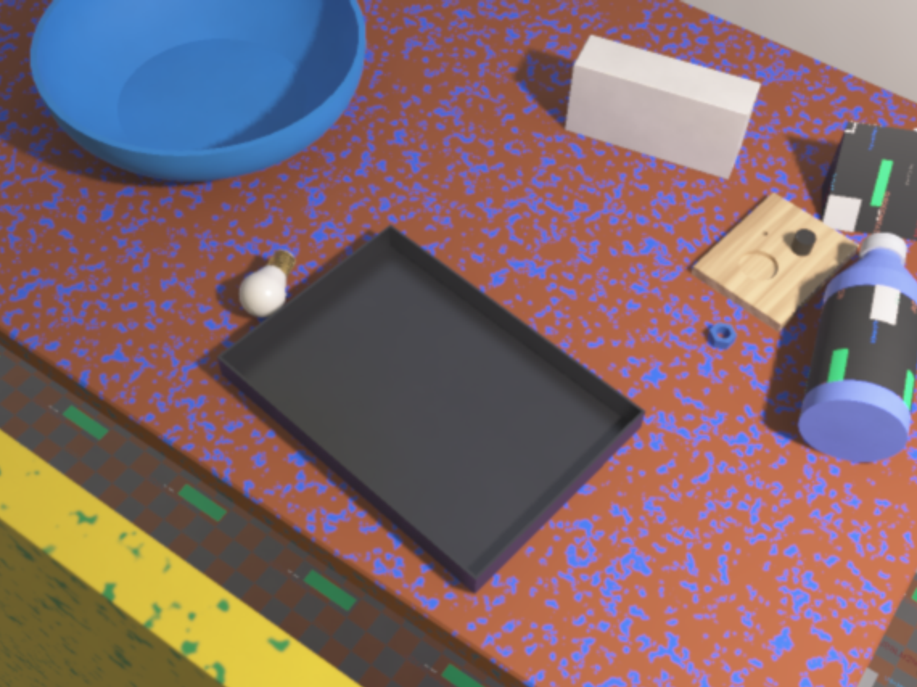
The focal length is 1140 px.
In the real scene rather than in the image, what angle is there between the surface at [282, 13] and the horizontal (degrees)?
About 42 degrees.
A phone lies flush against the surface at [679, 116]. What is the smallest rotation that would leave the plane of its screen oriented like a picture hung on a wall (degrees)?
About 0 degrees.
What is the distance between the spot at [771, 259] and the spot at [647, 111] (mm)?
About 145 millimeters.
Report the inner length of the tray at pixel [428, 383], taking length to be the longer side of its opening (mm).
About 226 millimeters.
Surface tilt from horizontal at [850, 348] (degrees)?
About 29 degrees.
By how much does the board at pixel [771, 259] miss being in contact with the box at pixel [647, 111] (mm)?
About 36 millimeters.
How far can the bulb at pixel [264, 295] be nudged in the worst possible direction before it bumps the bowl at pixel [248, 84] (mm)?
About 66 millimeters.
